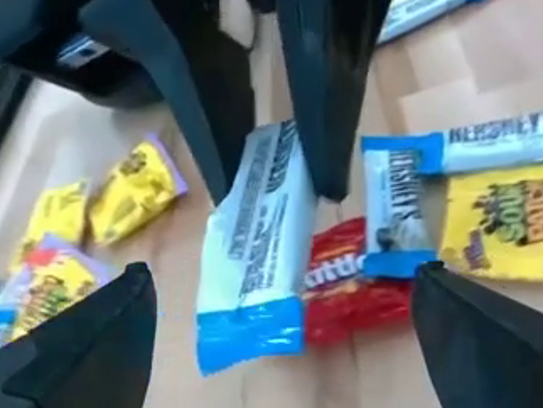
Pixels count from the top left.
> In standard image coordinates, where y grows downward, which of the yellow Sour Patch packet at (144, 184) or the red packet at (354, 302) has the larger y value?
the red packet
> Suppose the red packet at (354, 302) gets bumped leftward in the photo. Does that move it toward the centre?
yes
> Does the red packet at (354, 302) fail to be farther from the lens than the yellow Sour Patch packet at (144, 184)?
yes
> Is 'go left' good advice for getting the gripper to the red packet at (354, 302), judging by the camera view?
no
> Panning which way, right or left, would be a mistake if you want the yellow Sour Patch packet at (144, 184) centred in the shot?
right
